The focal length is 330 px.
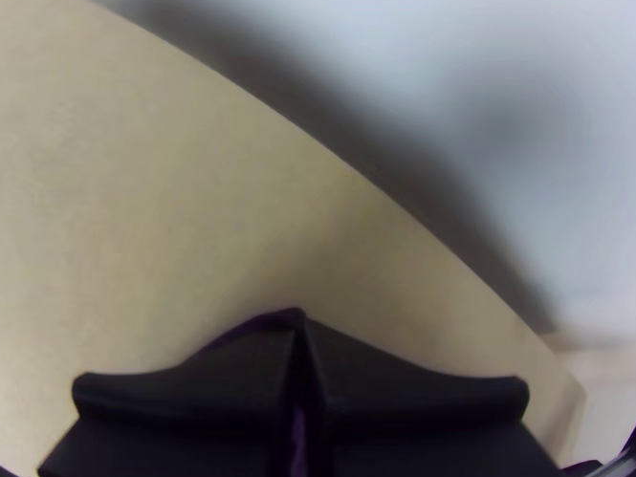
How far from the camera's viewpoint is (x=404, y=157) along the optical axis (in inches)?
17.30

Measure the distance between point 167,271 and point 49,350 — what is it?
62 millimetres

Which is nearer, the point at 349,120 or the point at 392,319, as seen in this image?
the point at 392,319

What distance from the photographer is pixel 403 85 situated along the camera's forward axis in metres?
0.335

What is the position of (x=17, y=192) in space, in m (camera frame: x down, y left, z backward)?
(-0.020, 0.123, -0.093)

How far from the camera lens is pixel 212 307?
13.5 cm

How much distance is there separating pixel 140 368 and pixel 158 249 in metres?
0.050

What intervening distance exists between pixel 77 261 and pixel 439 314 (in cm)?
21.8

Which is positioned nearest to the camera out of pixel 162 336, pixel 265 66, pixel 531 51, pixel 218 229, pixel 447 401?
pixel 447 401

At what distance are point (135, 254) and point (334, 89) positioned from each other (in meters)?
0.332

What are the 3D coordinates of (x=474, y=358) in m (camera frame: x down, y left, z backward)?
(0.098, -0.131, -0.238)

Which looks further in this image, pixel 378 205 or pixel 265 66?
pixel 265 66

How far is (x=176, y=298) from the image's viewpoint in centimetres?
12.6

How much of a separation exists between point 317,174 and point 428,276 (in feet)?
0.346

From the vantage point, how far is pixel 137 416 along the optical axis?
1.37 inches

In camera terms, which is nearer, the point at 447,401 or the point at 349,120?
the point at 447,401

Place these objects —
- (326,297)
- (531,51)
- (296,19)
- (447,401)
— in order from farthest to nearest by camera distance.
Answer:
1. (296,19)
2. (531,51)
3. (326,297)
4. (447,401)

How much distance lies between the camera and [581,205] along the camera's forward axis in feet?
1.185

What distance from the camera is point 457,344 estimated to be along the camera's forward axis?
0.742ft

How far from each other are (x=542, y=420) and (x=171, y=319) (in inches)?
19.33

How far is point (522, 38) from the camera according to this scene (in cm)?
22.3

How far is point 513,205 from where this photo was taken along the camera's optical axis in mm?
431

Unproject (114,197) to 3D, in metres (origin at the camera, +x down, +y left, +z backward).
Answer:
(-0.018, 0.085, -0.118)
